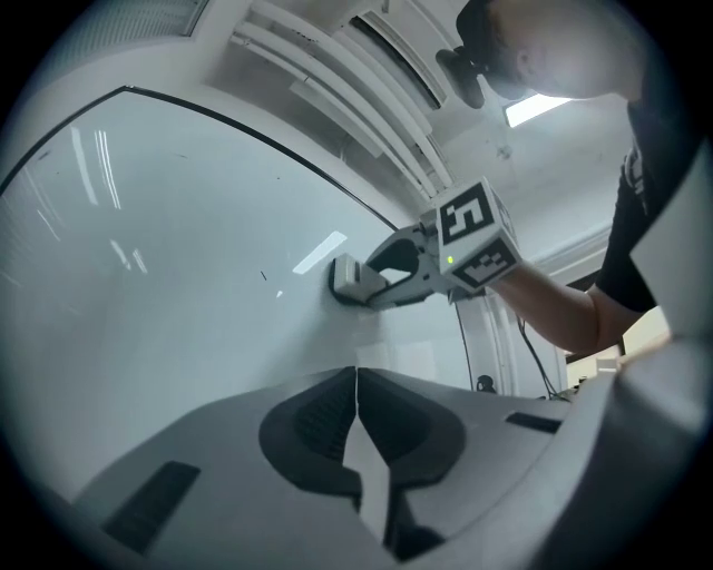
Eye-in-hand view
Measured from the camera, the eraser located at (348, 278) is 21cm away.
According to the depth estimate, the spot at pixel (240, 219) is 17cm from the camera.
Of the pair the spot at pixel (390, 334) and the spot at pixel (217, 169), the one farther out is the spot at pixel (390, 334).
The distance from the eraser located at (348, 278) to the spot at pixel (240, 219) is 15cm.
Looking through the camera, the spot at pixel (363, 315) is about 26cm away.
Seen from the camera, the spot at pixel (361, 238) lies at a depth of 34cm.
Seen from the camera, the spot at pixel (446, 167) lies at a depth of 144cm.
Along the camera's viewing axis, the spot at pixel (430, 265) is 20cm out.
